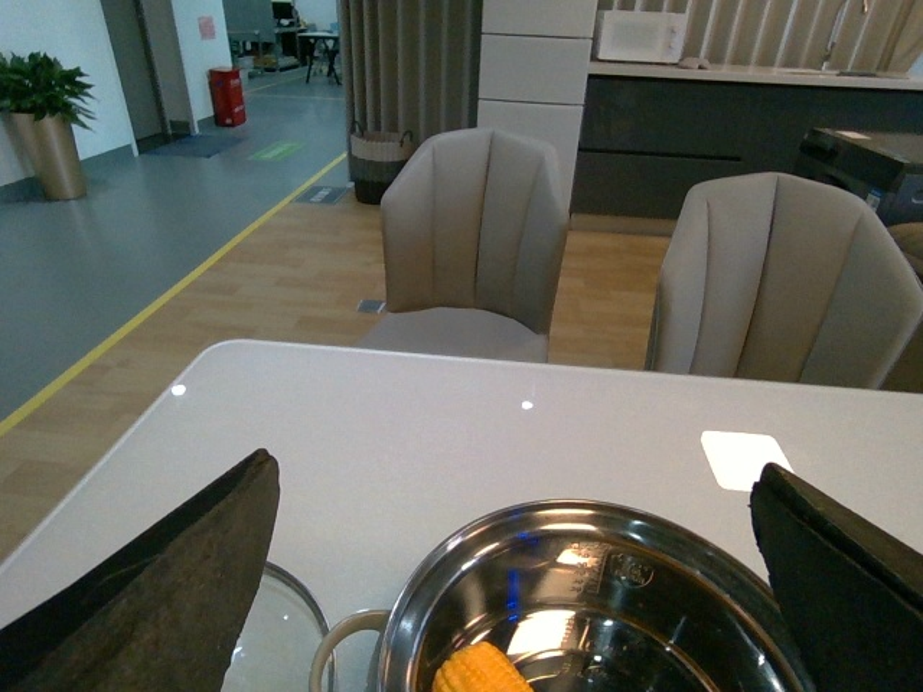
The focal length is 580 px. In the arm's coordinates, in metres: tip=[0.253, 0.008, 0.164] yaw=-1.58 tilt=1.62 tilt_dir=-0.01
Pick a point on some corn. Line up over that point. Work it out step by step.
Corn: at (479, 666)
Where the gripper would land: below the picture
Gap right in the picture ≈ 0.010 m
Gap up in the picture ≈ 0.135 m
Picture right, in the arm's axes = (cos(yaw), sin(yaw)) = (cos(-1.58), sin(-1.58)) = (-0.009, -1.000)
Picture up, in the arm's axes = (-sin(yaw), cos(yaw)) = (1.000, -0.009)
Move = gap right * picture right + gap up * picture up = 0.010 * (-0.009, -1.000) + 0.135 * (1.000, -0.009) = (0.135, -0.011) m
Target = tip + move = (0.253, 0.008) + (0.135, -0.011) = (0.388, -0.003) m
Length of the move = sqrt(0.135^2 + (-0.011)^2) = 0.135 m
Lined up to begin with (within 0.02 m)? 0.135 >= 0.02, so no
